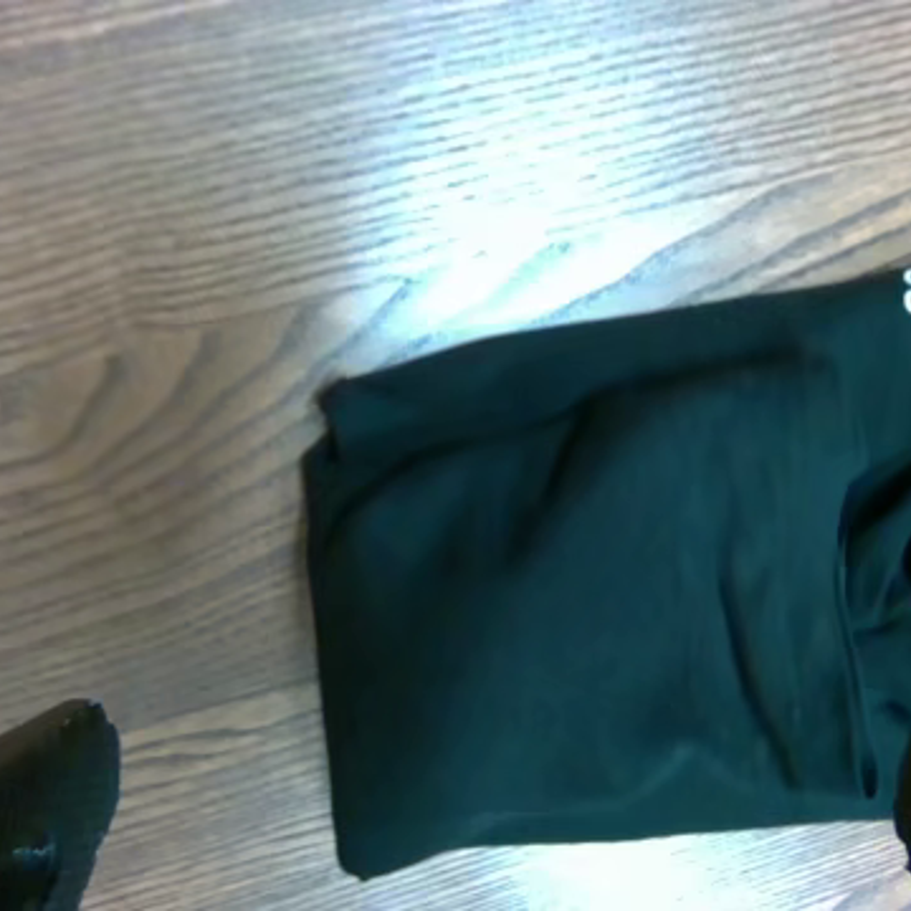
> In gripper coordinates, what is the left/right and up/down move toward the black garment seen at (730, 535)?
right 0.066 metres, down 0.058 metres
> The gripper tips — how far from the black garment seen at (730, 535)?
0.167 metres
